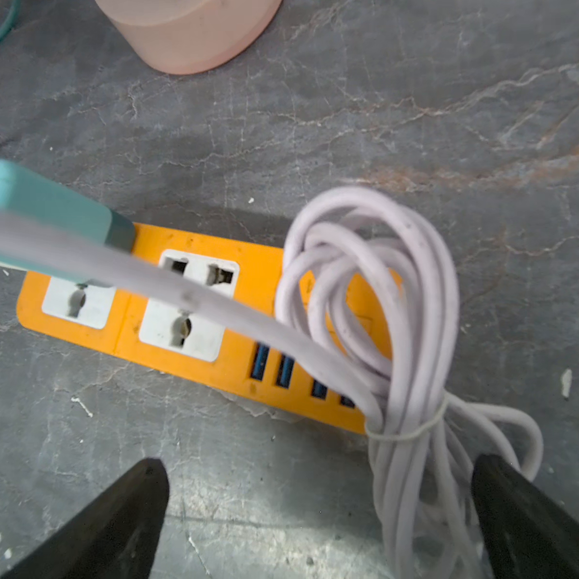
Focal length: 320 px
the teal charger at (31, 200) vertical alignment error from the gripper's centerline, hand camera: 0.067 metres up
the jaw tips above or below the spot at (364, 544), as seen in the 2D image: above
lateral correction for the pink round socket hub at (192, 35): 0.058 metres left
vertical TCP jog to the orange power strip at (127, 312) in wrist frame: 0.024 metres up
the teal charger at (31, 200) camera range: 0.092 metres
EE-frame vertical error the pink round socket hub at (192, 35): 0.118 metres up
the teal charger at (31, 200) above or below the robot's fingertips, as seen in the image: above
